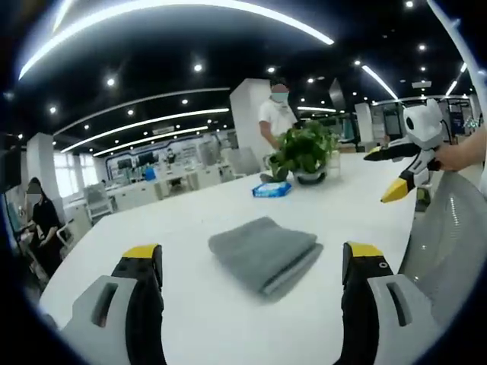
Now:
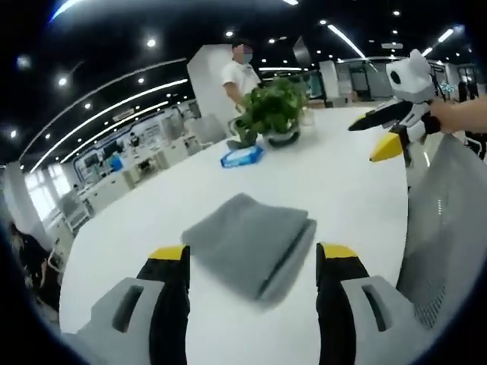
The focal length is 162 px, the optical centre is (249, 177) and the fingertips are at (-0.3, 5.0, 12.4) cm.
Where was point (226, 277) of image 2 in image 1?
[239, 272]
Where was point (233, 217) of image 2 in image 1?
[255, 232]
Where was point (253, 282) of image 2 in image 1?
[261, 278]
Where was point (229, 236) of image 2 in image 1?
[249, 245]
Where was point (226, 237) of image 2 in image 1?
[246, 245]
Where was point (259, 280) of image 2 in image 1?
[266, 277]
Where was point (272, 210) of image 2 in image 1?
[288, 231]
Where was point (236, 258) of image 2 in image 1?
[251, 260]
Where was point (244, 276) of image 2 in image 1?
[255, 273]
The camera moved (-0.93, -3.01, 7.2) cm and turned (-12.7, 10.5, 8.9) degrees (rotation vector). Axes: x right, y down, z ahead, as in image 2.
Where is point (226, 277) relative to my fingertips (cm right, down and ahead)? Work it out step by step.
Same point in image 1: (239, 272)
Lens distortion: significant, but it mostly cancels in the depth
Without the rotation = (239, 272) rotated by (12.7, -10.5, -8.9) degrees = (222, 233)
Parallax in y = 233 - 277 = -44 px
Pixels from centre = 233 - 177 = 56 px
Depth = (focal length * move down - pixels from centre * move ahead) / parallax = (162 * (-3.01) - 56 * 7.2) / (-44) = (-487.62 - 403.2) / (-44) = -890.82 / (-44) = 20.2 cm
Right of the camera: about -3.4 cm
Down from the camera: about 14.7 cm
Offset = (right, down, depth) - fingertips = (-3.4, 14.7, 20.2) - (-0.3, 5.0, 12.4) = (-3.1, 9.7, 7.8) cm
Between the fingers? no
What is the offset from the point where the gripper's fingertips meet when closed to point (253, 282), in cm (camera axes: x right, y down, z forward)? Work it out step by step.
Same point in image 1: (261, 278)
Lens distortion: significant, but it mostly cancels in the depth
Without the rotation = (261, 278) rotated by (12.7, -10.5, -8.9) degrees = (243, 233)
Parallax in y = 233 - 282 = -49 px
Pixels from centre = 233 - 177 = 56 px
Depth = (focal length * move down - pixels from centre * move ahead) / parallax = (162 * (-3.01) - 56 * 7.2) / (-49) = (-487.62 - 403.2) / (-49) = -890.82 / (-49) = 18.2 cm
Right of the camera: about 0.5 cm
Down from the camera: about 13.9 cm
Offset = (right, down, depth) - fingertips = (0.5, 13.9, 18.2) - (-0.3, 5.0, 12.4) = (0.8, 8.9, 5.8) cm
Between the fingers? no
